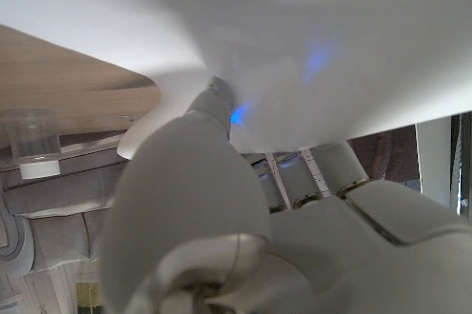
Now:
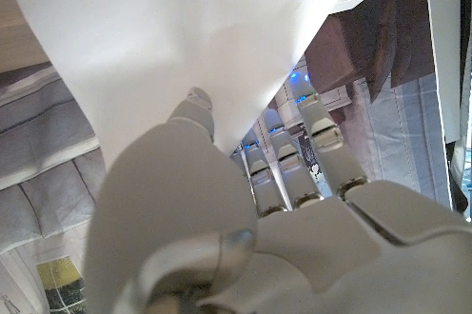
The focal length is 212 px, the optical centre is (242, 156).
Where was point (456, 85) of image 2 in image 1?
[446, 171]
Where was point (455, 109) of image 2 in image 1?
[445, 190]
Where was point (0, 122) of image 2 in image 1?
[83, 164]
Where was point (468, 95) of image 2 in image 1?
[457, 182]
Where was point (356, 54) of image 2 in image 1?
[359, 155]
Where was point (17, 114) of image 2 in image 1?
[97, 160]
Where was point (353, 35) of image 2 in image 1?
[358, 141]
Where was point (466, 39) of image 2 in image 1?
[456, 135]
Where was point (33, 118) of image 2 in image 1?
[109, 165]
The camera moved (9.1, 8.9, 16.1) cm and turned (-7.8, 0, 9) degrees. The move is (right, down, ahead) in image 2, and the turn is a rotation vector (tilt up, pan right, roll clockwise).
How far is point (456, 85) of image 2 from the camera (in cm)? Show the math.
Same point in image 1: (446, 171)
Lens distortion: small, but non-square pixels can throw off triangulation
Estimated depth ~ 143.3 cm
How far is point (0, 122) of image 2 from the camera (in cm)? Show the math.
Same point in image 1: (83, 164)
Lens distortion: small
Corrected for the turn = (83, 164) rotated by (7.8, 0, -9) degrees = (85, 160)
Shift in x = 85 - 0 = 85 px
Pixels from centre = 85 - 242 = -157 px
Depth = (focal length * move right - pixels from centre * move ahead) / shift = (212 * 9.1 - (-157) * 16.1) / 85 = (1929.2 - (-2527.7)) / 85 = 4456.9 / 85 = 52.4 cm
